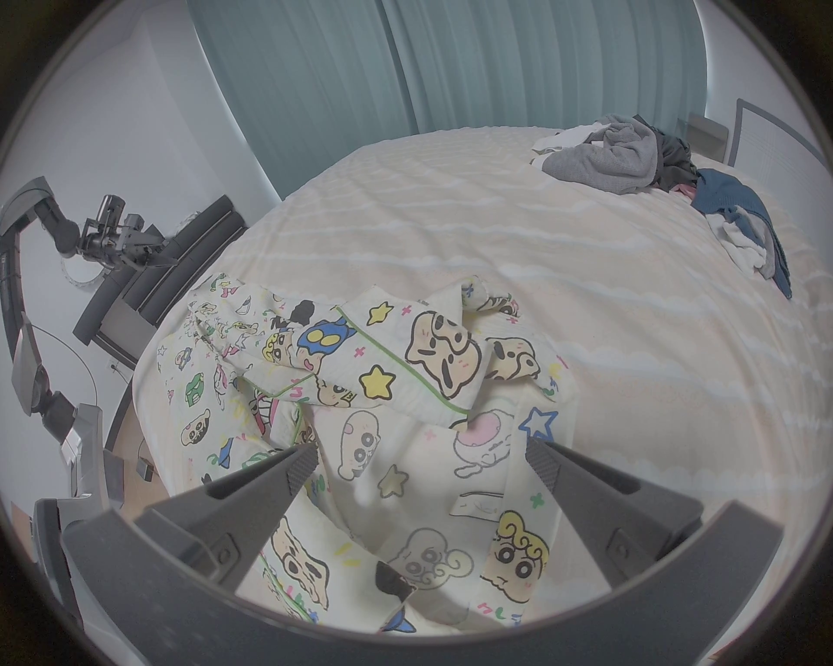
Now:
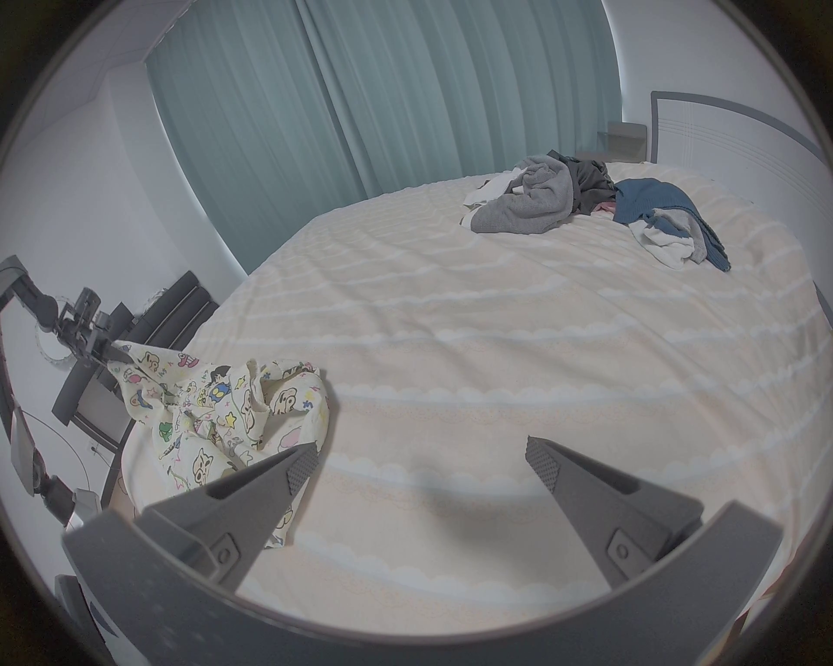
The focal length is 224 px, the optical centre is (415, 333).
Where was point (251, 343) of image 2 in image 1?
[281, 257]
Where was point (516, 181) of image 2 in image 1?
[597, 134]
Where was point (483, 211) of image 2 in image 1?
[558, 156]
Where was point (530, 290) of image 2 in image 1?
[610, 244]
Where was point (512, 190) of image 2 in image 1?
[591, 143]
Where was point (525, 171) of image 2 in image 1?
[607, 126]
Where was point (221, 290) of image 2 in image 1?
[255, 216]
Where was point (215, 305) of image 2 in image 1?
[248, 228]
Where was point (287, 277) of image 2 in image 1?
[327, 197]
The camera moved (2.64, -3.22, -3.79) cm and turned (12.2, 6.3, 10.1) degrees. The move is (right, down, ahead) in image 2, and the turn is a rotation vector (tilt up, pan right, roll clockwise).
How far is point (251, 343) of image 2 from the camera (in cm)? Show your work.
Match in image 1: (281, 257)
Lens distortion: too large to triangulate
Depth ≈ 37.9 cm
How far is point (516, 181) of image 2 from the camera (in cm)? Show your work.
Match in image 1: (597, 134)
Lens distortion: too large to triangulate
Depth ≈ 42.9 cm
